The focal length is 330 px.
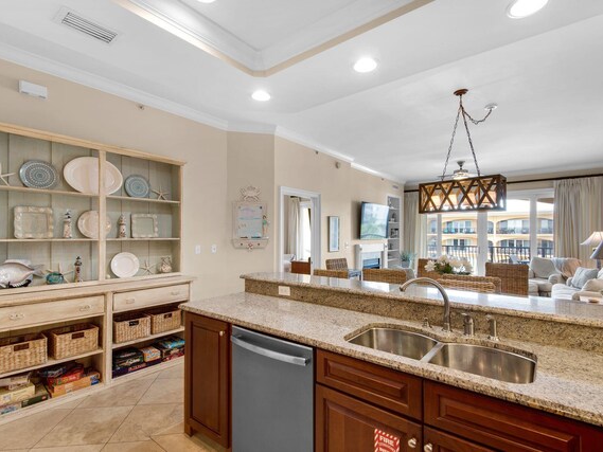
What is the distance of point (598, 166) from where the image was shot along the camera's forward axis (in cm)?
623

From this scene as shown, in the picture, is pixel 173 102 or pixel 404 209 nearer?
pixel 173 102

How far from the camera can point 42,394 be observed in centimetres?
253

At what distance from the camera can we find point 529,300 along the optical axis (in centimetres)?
177

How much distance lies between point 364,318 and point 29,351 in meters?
2.45

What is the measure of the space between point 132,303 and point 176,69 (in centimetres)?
205

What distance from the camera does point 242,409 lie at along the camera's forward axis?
1806 millimetres

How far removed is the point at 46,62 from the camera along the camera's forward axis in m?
2.71

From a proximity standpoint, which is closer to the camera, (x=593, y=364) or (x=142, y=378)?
(x=593, y=364)

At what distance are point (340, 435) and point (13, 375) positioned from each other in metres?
2.53

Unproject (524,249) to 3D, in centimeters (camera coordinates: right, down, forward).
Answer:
(491, 51, 716)

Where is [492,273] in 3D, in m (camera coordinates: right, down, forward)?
(2.50, 0.63, 4.26)

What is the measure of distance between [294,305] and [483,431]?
1.32 metres

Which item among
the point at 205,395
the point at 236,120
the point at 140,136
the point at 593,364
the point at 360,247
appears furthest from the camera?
the point at 360,247

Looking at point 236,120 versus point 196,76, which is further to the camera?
point 236,120

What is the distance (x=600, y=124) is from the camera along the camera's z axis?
412 cm

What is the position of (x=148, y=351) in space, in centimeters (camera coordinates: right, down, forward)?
(-148, 123, 319)

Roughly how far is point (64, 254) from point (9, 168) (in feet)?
2.59

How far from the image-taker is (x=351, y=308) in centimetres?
209

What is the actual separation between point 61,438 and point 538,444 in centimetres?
271

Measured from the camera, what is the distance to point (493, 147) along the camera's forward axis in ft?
17.0

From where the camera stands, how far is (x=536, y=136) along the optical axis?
181 inches

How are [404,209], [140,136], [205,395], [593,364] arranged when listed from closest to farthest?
[593,364], [205,395], [140,136], [404,209]
